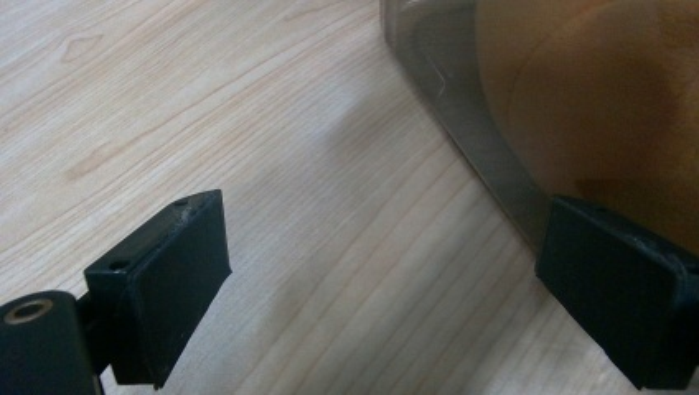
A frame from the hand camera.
What's the distance to pixel <61, 260> from the camera position?
A. 20.6 cm
B. 12.8 cm
Answer:
B
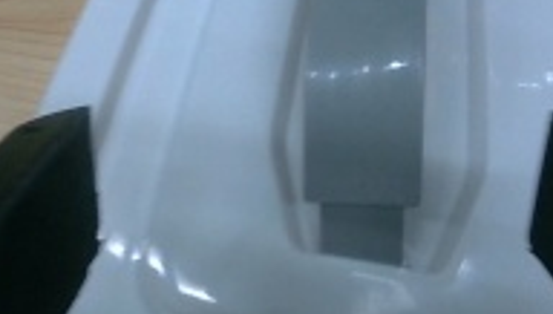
What's the distance to the white lid at <220, 122> from the camera position?
A. 34.3 cm
B. 8.3 cm
C. 4.1 cm
D. 16.8 cm
Answer:
D
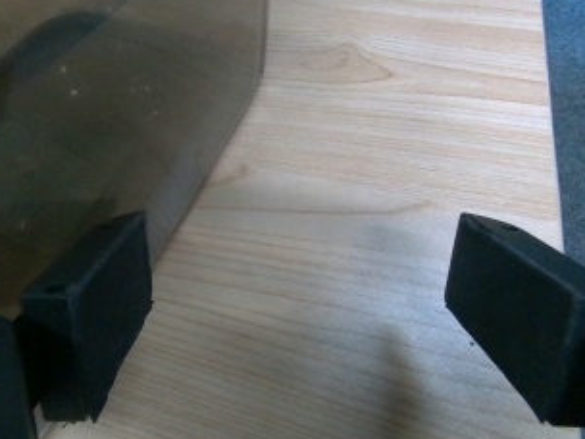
What's the distance to pixel <339, 355> from the camera position?
A. 6.5 cm
B. 12.2 cm
Answer:
B
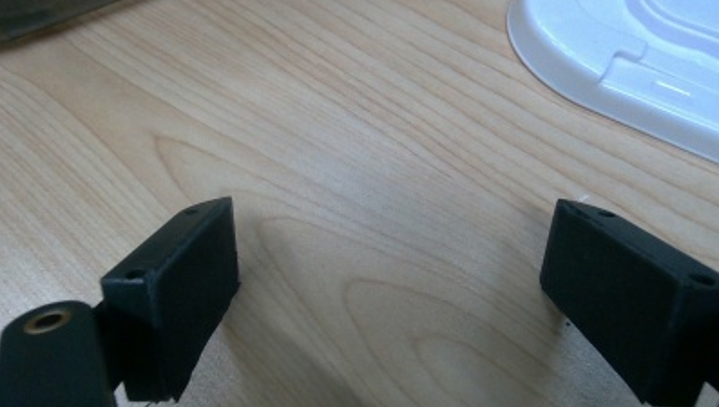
What's the distance to the lid at <640, 49> from the camera position?
A. 35.6 cm
B. 12.7 cm
C. 59.6 cm
D. 21.2 cm
Answer:
B
